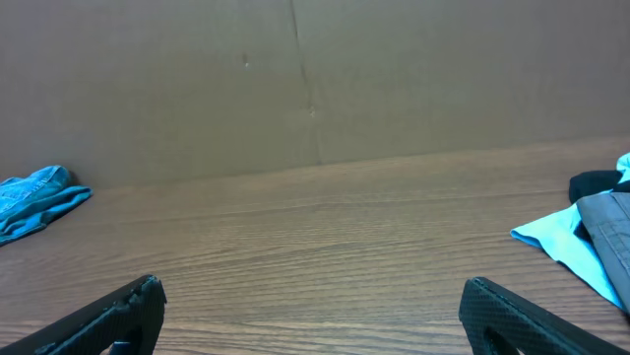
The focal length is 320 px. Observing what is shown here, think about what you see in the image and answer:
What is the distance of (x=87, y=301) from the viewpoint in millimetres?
396

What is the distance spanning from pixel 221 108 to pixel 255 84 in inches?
3.37

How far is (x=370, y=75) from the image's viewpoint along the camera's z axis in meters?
0.551

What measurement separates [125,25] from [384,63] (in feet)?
1.516

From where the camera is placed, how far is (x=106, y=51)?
1.940 ft

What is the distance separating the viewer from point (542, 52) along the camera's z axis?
0.502 metres

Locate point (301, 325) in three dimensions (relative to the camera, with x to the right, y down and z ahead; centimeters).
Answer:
(-1.0, 14.4, 30.6)

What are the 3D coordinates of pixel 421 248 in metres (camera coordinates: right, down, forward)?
(0.127, 0.085, 0.370)

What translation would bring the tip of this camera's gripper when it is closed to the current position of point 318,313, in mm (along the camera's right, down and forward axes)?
(6, 101, 221)

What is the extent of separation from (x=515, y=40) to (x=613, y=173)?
0.238 meters

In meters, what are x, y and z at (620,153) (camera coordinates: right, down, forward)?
(0.467, -0.034, 0.479)

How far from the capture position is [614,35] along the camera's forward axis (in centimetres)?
48.0

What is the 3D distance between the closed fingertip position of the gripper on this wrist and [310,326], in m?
0.234

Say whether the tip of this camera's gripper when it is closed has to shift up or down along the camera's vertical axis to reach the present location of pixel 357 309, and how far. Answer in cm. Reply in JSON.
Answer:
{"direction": "down", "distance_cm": 9.5}

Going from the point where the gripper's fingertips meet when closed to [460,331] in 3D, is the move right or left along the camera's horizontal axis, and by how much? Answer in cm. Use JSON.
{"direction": "right", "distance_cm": 12.6}

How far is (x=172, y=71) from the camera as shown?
0.592m

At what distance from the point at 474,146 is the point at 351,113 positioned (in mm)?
232

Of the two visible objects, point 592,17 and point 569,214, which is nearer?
point 569,214

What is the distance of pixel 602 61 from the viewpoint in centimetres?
49.7

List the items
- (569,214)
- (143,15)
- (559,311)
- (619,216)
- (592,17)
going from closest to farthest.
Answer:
(559,311)
(619,216)
(569,214)
(592,17)
(143,15)

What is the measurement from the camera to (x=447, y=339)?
10.42 inches

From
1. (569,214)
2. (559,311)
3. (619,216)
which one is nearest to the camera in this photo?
(559,311)

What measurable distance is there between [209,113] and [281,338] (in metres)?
0.458

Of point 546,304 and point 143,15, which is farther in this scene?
point 143,15

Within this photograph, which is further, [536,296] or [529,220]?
[529,220]

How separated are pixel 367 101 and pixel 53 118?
2.173ft

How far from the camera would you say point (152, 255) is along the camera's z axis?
46.0cm
